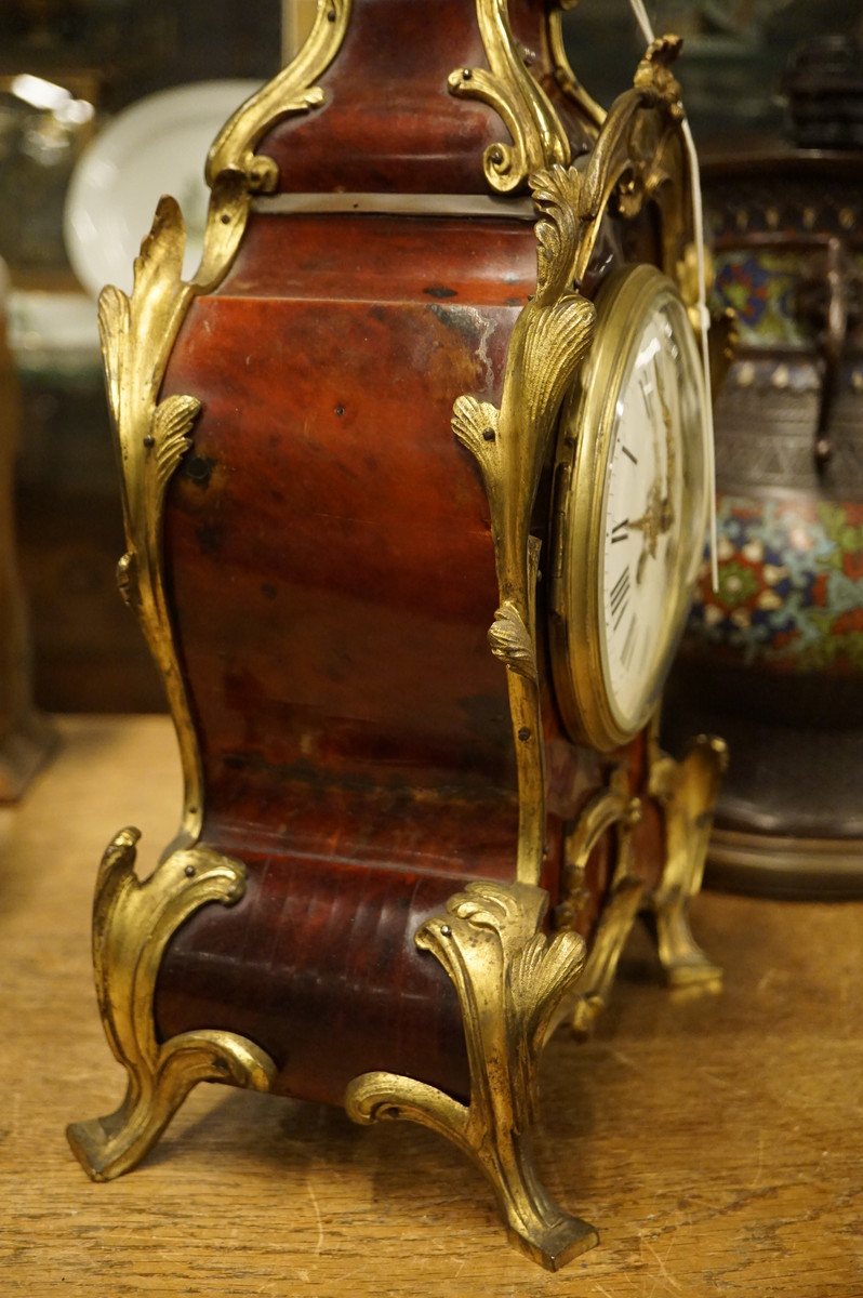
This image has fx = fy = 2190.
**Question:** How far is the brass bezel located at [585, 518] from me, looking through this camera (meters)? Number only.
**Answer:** 0.52

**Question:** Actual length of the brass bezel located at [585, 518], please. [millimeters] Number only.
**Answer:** 115

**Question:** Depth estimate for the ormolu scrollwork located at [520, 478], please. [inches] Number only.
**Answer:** 20

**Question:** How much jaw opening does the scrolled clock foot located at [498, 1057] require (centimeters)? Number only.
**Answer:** 4

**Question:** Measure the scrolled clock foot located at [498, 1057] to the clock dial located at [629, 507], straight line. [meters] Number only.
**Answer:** 0.14

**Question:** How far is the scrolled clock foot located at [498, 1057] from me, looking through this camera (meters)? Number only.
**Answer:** 0.51

